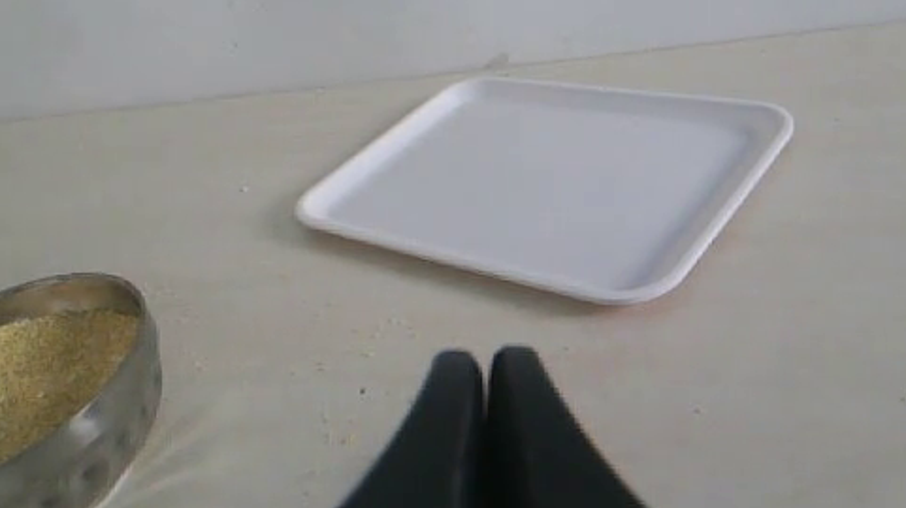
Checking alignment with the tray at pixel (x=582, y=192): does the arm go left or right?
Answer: right
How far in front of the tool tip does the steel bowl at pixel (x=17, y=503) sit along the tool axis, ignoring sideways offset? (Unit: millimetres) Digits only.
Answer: 184
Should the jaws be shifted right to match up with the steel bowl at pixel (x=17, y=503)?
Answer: no
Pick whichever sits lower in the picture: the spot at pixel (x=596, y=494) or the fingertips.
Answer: the spot at pixel (x=596, y=494)
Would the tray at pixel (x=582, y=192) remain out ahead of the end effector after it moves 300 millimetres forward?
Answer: yes
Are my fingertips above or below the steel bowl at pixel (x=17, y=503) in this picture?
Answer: above
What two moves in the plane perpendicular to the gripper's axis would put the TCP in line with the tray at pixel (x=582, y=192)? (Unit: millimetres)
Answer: 59 right / 127 down
